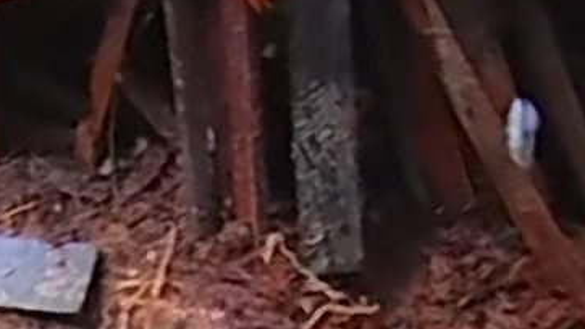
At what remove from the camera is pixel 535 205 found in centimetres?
184.2

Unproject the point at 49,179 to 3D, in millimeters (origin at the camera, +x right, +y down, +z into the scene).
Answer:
(-414, 26, 1862)

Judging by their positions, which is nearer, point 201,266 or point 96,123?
point 201,266

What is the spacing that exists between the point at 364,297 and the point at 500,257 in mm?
248

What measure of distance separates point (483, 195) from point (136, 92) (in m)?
0.609

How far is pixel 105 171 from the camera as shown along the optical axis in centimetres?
187.1

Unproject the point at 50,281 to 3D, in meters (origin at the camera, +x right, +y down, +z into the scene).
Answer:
(-0.375, 0.182, 1.696)

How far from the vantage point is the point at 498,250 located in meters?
1.811

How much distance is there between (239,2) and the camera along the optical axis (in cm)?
179.2

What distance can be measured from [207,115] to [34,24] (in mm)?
375

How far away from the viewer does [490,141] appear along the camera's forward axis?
1.860 meters

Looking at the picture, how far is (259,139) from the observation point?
69.88 inches

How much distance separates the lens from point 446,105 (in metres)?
1.864

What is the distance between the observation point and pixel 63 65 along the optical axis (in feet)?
6.332

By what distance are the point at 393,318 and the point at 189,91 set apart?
1.599ft

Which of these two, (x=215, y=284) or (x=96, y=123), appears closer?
(x=215, y=284)

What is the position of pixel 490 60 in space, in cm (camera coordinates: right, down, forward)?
(33.7, -17.7, 191.4)

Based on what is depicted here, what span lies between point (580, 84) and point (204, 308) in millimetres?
802

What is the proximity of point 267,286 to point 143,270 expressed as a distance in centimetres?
20.2

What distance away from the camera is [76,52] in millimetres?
1913
